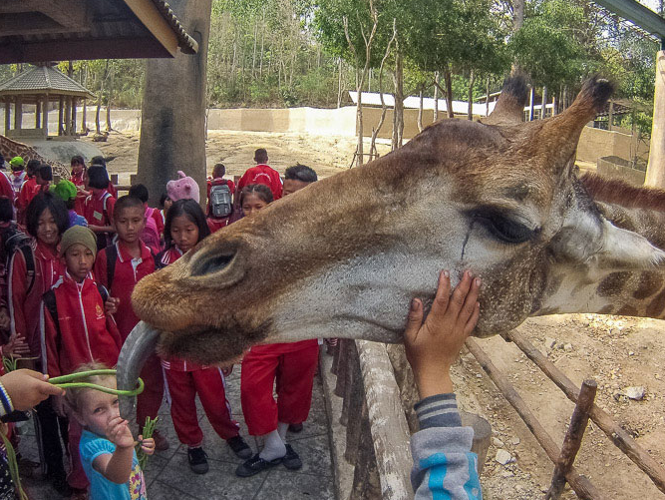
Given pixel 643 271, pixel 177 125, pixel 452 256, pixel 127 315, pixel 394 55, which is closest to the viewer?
pixel 452 256

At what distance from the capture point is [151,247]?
4.41m

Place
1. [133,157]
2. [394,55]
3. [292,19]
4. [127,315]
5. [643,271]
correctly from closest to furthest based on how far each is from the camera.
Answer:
1. [643,271]
2. [127,315]
3. [394,55]
4. [133,157]
5. [292,19]

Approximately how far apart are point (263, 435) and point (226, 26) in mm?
47015

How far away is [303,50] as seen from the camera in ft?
151

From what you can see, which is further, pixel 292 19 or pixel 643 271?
pixel 292 19

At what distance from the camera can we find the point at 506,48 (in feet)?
56.5

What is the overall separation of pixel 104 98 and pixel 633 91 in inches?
1474

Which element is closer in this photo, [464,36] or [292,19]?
[464,36]

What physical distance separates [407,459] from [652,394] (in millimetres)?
4652

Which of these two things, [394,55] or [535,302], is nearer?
[535,302]

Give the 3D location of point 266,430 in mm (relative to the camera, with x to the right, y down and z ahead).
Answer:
(-449, 1231, 3803)

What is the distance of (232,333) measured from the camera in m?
1.58

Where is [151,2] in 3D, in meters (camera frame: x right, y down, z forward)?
(-1.33, -1.82, 4.13)

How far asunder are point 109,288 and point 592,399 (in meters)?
3.35

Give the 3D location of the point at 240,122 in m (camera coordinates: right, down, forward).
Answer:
(-6.08, -8.45, 37.15)

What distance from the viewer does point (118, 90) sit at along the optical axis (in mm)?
45456

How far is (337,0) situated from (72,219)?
14.6 metres

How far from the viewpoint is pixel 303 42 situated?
4655 centimetres

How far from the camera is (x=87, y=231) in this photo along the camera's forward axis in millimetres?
3415

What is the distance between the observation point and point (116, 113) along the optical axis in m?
40.4

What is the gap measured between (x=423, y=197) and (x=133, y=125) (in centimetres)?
4000

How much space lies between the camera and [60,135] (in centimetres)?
2566
